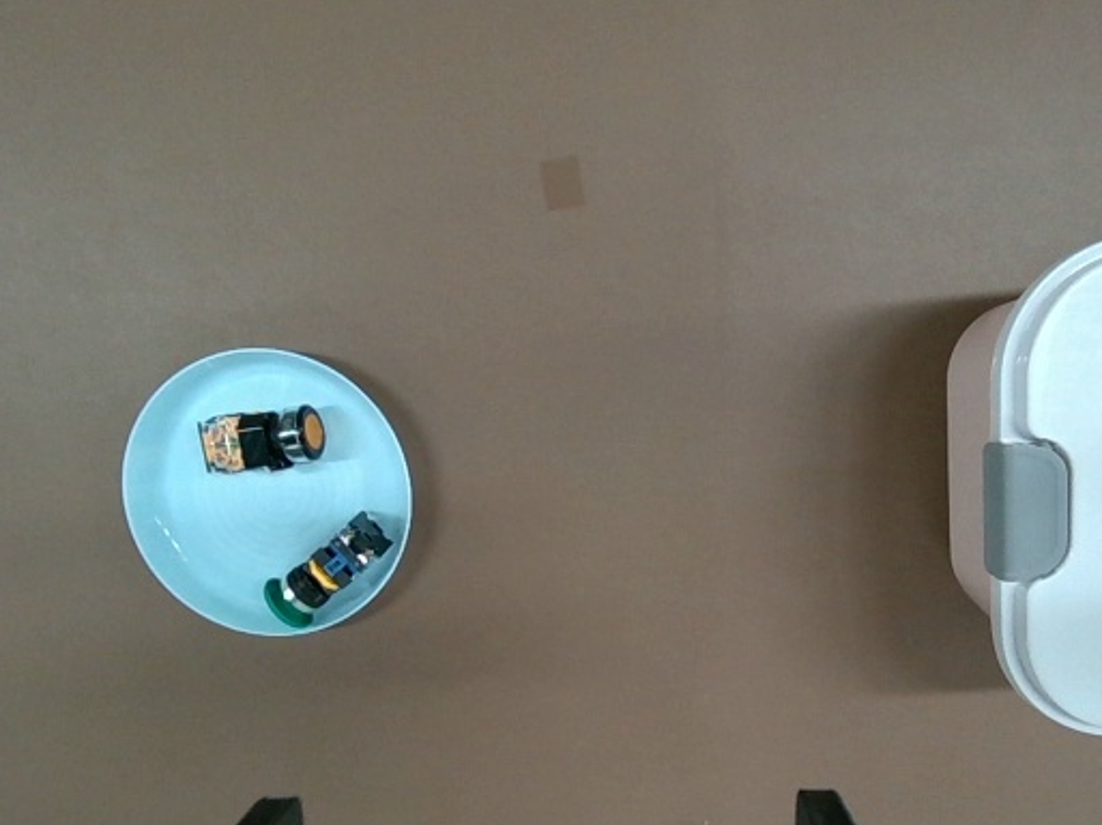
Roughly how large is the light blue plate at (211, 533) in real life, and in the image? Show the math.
True size ≈ 18.4 cm
Edges: (123, 491), (411, 491)
Size in pixels = 411 − 123 = 288 px
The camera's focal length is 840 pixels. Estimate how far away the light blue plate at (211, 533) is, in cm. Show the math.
Depth = focal length × true size ÷ size in pixels = 840 × 18.4 ÷ 288 = 53.7 cm
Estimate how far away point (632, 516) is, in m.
0.539
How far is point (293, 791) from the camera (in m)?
0.578
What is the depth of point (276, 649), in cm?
56.1
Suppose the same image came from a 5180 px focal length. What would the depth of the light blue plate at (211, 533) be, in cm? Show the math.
Depth = focal length × true size ÷ size in pixels = 5180 × 18.4 ÷ 288 = 330.9 cm
